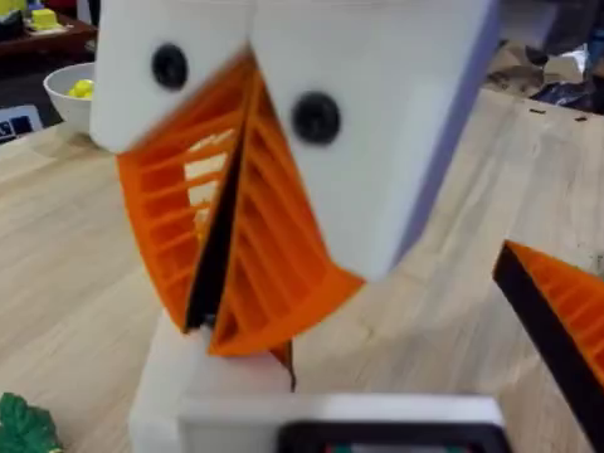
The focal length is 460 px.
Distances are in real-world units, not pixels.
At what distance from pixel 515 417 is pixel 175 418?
298mm

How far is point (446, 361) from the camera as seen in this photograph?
0.359m

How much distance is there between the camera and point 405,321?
39.0 cm

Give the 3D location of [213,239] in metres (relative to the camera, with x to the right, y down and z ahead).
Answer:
(-0.028, 0.004, 0.141)

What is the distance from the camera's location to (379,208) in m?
0.103

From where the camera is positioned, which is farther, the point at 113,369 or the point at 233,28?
the point at 113,369

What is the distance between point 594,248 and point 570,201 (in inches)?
3.76

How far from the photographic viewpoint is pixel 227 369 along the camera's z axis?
0.145 m

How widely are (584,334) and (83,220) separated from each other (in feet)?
1.487

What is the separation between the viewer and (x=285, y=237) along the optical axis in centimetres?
12.7

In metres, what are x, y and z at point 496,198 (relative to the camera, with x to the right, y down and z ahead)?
(0.238, -0.035, 0.570)

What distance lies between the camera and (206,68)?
11.7 centimetres

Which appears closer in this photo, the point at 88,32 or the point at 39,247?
the point at 39,247

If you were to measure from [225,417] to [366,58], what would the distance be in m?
0.083

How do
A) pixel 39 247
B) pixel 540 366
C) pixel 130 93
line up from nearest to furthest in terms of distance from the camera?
pixel 130 93 → pixel 540 366 → pixel 39 247

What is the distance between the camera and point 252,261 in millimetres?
135

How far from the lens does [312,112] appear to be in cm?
10.5
